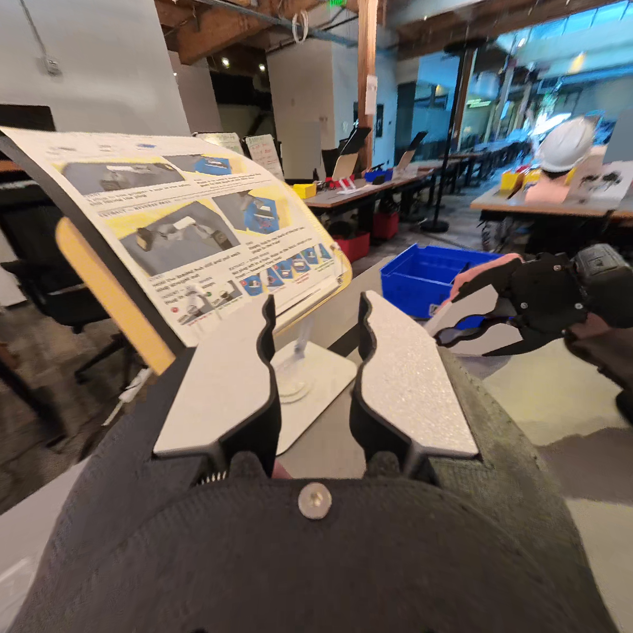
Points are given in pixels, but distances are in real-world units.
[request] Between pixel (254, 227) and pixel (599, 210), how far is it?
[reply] approx. 5.9 feet
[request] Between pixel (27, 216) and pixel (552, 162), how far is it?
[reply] approx. 9.0 feet
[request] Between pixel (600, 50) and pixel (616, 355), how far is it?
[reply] approx. 24.7 feet
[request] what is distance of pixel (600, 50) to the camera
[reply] approx. 14.6 feet
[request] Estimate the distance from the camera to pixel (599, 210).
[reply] approx. 4.3 feet
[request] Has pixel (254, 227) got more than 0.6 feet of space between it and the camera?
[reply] yes
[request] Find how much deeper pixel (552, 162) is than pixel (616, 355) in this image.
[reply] approx. 3.4 feet
